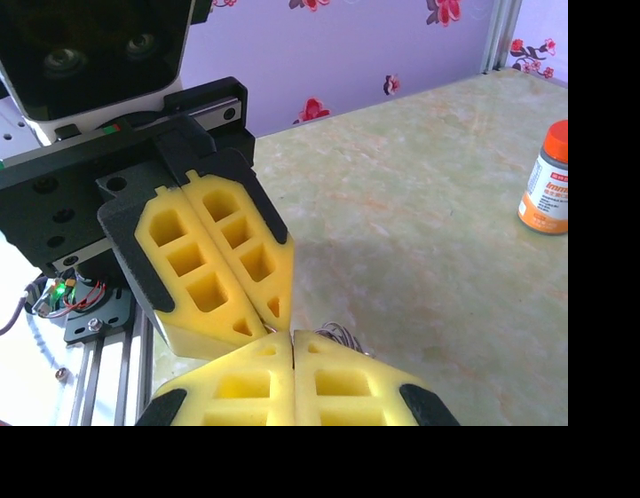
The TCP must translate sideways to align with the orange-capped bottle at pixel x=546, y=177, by 24.7 cm to the right.
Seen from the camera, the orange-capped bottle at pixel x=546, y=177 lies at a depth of 32.8 cm.
